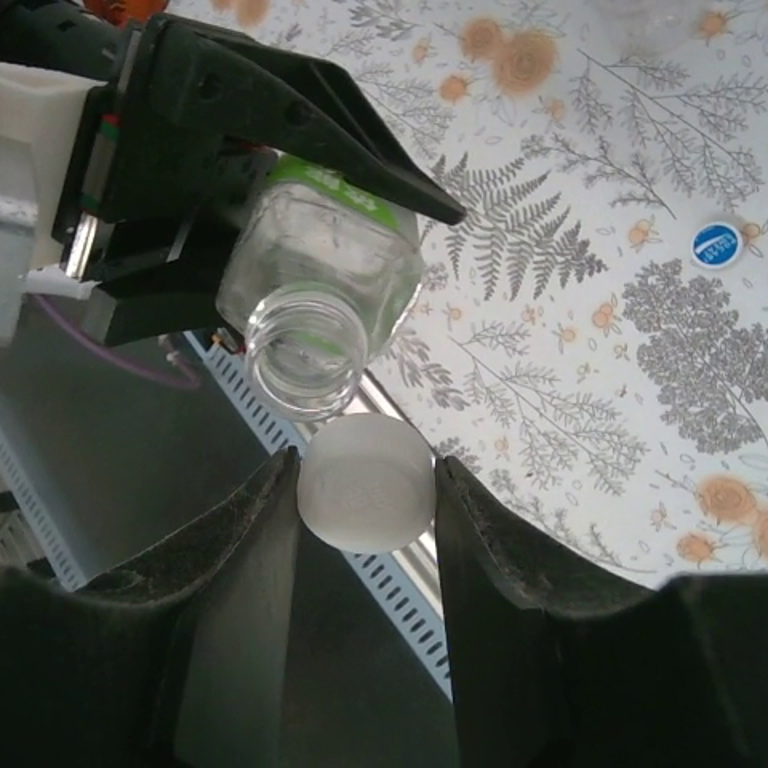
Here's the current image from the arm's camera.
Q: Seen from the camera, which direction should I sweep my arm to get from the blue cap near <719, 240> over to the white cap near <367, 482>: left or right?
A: left
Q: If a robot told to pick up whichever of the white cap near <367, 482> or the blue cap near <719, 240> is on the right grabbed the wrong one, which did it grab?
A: the white cap
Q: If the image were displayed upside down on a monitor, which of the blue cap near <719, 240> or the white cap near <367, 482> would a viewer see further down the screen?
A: the blue cap
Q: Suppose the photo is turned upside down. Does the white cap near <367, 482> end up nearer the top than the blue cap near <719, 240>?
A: yes
